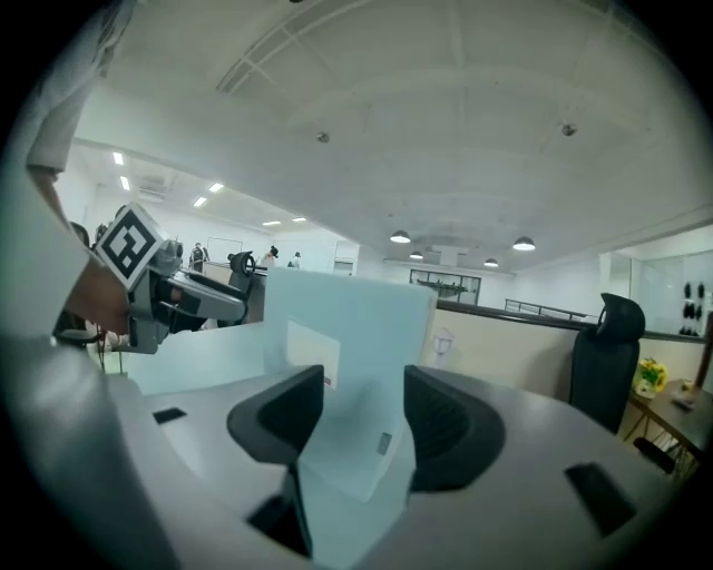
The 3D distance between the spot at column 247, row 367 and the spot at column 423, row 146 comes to 11.8 feet.
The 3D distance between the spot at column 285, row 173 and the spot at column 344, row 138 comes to 3.9 feet.
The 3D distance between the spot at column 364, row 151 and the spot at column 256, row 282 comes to 9.8 feet.
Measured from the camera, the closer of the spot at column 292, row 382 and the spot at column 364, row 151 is the spot at column 292, row 382.
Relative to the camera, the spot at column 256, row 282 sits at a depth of 3.6 feet.
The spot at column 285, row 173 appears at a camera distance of 8.3 feet.
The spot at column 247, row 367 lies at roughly 1.4 feet from the camera.
